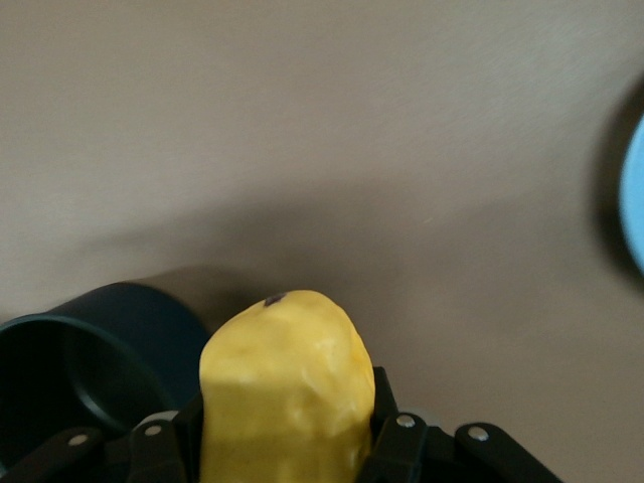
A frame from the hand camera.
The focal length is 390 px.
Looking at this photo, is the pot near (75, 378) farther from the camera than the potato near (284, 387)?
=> yes
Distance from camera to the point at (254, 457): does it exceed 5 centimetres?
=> yes
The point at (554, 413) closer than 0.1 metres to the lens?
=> no
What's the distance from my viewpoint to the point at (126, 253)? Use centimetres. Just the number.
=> 32.0
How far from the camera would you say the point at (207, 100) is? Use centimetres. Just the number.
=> 28.0
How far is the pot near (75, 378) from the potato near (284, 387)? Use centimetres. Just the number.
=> 33.2
